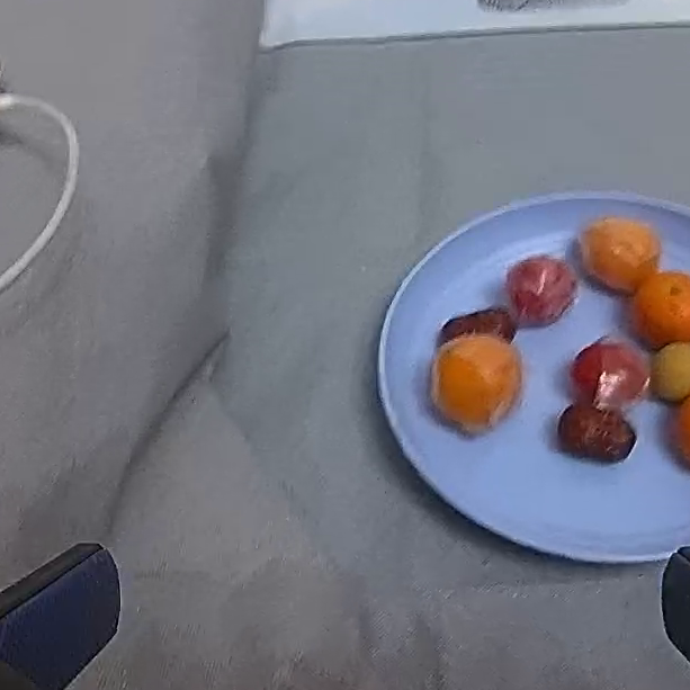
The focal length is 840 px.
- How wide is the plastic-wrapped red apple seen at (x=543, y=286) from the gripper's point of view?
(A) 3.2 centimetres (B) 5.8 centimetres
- A
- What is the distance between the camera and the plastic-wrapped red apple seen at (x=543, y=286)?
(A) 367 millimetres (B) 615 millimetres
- A
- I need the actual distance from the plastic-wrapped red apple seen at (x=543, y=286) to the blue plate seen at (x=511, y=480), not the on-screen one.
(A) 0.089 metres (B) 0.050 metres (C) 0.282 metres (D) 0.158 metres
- A
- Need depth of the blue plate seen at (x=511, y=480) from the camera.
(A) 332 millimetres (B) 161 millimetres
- A
